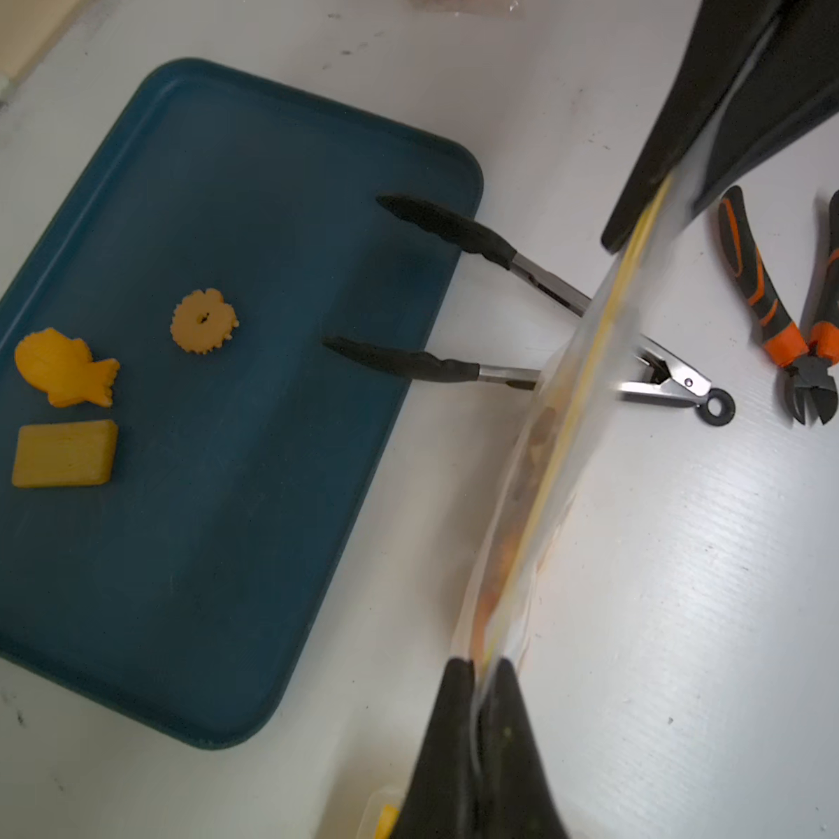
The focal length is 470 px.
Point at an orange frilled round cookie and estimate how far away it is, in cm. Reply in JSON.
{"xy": [205, 320], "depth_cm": 30.9}
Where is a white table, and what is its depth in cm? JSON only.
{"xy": [719, 581], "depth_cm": 27.5}
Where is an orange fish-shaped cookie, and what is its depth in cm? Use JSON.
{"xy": [61, 368], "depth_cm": 28.7}
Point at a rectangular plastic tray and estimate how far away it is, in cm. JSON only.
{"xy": [217, 509], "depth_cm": 28.1}
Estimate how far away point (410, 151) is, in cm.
34.1
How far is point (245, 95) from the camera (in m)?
0.355
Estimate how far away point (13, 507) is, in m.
0.282
